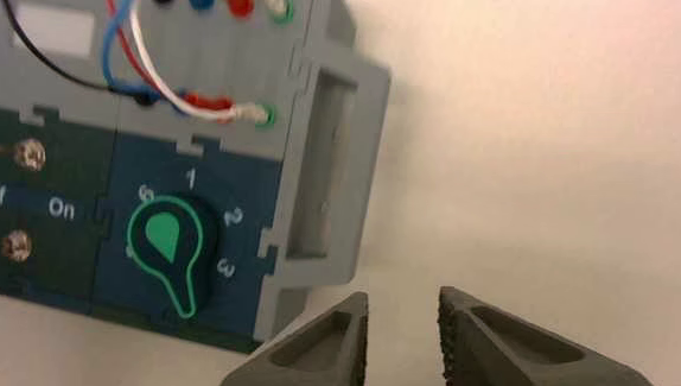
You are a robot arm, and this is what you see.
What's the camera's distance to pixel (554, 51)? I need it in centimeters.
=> ~33.2 cm.
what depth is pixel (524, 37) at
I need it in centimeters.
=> ~33.5 cm.
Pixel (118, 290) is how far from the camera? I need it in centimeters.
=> ~29.1 cm.
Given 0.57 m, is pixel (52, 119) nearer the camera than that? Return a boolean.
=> True
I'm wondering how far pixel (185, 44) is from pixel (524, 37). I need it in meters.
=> ~0.215 m.
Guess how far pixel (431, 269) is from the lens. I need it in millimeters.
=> ~345 mm.
